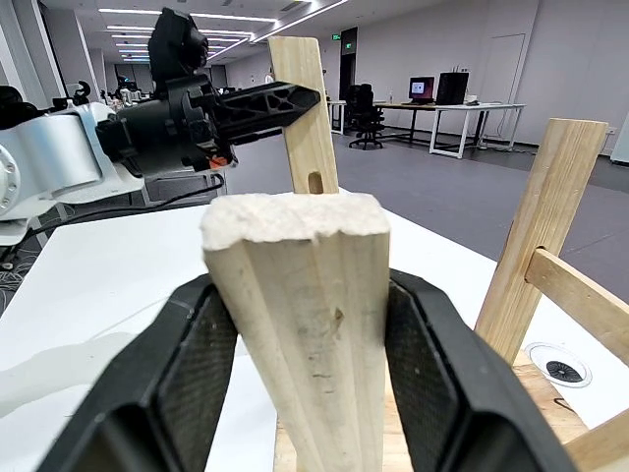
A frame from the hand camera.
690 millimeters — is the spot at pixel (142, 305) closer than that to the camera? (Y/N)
Y.

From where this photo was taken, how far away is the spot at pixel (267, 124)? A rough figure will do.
207 millimeters.

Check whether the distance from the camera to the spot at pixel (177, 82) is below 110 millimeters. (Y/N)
N.

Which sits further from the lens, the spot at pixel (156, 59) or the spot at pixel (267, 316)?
The spot at pixel (156, 59).

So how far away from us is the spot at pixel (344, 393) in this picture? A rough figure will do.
99 millimeters.

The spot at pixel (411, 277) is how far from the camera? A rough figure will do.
82 millimeters.

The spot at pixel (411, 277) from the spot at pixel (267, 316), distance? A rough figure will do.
40 millimeters.

